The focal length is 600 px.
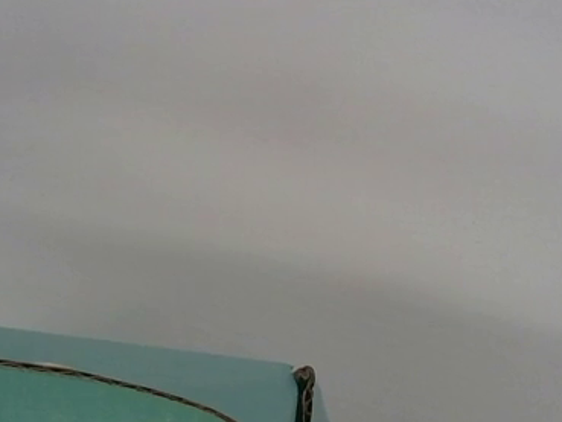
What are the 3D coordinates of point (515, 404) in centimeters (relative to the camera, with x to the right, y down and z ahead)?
(8.0, 6.6, 20.0)

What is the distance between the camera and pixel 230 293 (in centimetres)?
24.0

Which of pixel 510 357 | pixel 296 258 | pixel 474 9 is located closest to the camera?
pixel 510 357

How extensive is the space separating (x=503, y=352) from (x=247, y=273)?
0.102 m

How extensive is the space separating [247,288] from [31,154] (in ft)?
0.457

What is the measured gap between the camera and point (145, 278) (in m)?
0.250

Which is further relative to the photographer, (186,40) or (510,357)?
(186,40)

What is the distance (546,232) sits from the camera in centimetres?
23.3

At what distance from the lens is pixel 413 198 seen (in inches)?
9.85

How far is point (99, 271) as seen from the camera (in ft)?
0.836

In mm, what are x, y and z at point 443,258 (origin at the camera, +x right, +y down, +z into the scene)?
(64, 19, 234)

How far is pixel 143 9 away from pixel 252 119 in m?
0.110

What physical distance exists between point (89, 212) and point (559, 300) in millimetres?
201

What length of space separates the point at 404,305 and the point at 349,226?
41mm

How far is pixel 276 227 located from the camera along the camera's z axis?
0.253 m

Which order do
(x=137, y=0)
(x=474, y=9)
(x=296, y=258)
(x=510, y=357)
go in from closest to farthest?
(x=510, y=357) → (x=296, y=258) → (x=474, y=9) → (x=137, y=0)

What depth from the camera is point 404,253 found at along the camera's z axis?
0.779 ft

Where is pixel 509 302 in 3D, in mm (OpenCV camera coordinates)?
(85, 34, 220)

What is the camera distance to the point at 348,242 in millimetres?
244

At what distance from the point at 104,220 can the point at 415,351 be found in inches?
5.81

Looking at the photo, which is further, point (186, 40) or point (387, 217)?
point (186, 40)

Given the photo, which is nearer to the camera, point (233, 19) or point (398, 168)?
point (398, 168)

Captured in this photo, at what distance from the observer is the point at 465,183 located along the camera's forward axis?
25.0cm
